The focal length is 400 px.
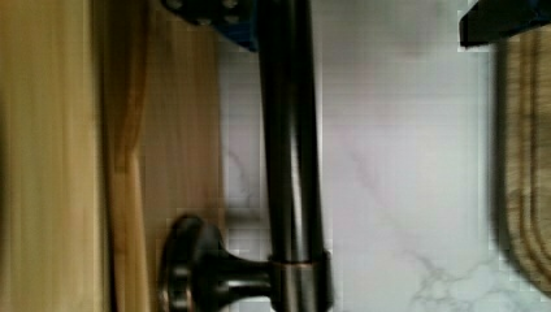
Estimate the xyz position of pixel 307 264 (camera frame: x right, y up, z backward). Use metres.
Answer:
(0.009, -0.040, -0.143)

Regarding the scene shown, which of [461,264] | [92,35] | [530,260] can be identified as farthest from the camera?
[461,264]

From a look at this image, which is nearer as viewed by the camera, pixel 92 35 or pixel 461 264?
pixel 92 35

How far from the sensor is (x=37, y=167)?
0.12 m

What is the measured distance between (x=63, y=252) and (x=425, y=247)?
0.19 metres

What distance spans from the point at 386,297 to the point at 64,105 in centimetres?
20.0

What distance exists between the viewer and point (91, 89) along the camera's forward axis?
0.391 ft

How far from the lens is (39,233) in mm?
122

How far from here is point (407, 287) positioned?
236 millimetres

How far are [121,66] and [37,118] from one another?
0.099 feet

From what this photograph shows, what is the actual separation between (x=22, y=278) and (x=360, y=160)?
0.567ft

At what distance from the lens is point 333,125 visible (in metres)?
0.24

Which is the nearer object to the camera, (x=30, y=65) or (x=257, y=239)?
(x=30, y=65)

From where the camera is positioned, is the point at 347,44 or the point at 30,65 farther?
the point at 347,44

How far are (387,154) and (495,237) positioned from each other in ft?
0.25

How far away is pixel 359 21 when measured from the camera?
233mm

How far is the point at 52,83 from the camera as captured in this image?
120 millimetres

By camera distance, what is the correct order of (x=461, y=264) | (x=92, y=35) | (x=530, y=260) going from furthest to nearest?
1. (x=461, y=264)
2. (x=530, y=260)
3. (x=92, y=35)

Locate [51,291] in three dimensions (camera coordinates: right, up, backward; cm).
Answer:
(-7.0, -4.3, -12.2)

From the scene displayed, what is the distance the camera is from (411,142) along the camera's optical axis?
0.758 ft

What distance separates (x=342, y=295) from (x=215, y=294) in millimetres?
111

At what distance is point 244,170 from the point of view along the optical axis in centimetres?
24.6

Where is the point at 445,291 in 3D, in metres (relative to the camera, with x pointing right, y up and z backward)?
(0.094, -0.081, -0.232)
